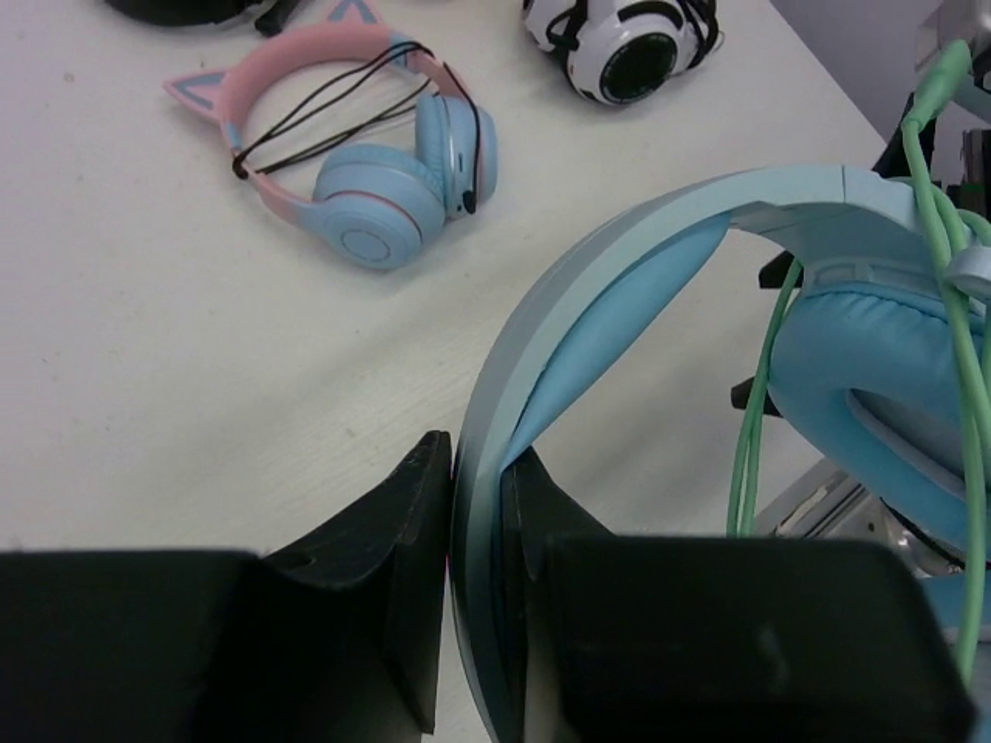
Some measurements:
**If a cord tied at the lens exactly reached the light blue headphones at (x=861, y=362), would it be too short for the headband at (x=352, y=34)?**
Yes

**After a 90-degree counterclockwise rotation of the image, is the headband positioned below or above the light blue headphones?**
Below

**Which of the padded cup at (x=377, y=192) or the light blue headphones would a right-to-left scan of the image pass over first?**
The light blue headphones

**Suppose the image is mirrored top-to-bottom; is the padded cup then positioned higher in it than the headband?**
Yes

